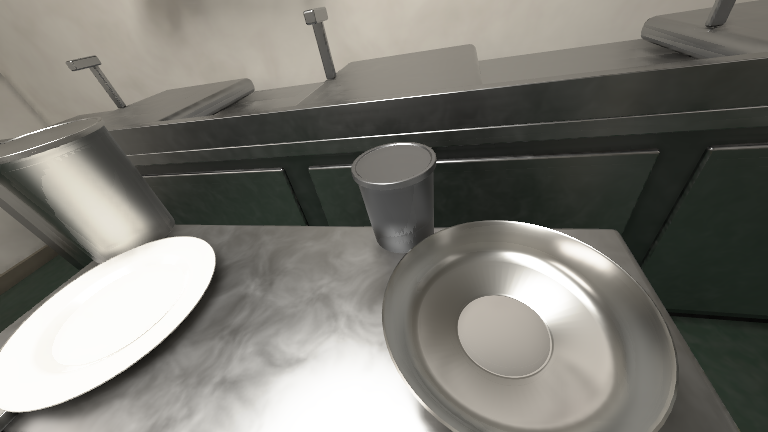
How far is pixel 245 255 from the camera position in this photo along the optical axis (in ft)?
1.583

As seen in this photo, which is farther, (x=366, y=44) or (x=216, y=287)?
(x=366, y=44)

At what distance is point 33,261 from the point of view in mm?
2197

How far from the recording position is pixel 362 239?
46.5 centimetres

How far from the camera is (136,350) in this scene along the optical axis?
350mm

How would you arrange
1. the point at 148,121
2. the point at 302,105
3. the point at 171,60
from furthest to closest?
the point at 171,60 > the point at 148,121 > the point at 302,105

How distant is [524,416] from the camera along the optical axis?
0.770 feet

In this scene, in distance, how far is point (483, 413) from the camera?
24.0cm

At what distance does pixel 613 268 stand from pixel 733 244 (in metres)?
1.037

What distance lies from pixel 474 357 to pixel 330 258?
0.245 meters

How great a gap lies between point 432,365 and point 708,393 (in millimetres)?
229

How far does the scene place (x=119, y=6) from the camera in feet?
5.305

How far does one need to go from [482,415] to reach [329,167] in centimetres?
88.4

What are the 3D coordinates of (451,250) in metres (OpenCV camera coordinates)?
(0.087, 0.044, 0.367)

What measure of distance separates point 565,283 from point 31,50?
3.249 m

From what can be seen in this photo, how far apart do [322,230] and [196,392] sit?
270mm

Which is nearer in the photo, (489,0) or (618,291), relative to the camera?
(618,291)

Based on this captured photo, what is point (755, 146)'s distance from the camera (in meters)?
0.706

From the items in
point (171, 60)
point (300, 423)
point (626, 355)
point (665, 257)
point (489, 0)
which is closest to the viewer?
point (626, 355)

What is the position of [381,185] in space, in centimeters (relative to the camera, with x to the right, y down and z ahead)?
(-0.3, -3.6, 34.1)

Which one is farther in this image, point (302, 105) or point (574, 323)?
point (302, 105)

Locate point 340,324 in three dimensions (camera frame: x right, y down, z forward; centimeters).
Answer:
(-5.3, 13.3, 35.0)

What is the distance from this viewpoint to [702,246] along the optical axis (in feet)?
2.965
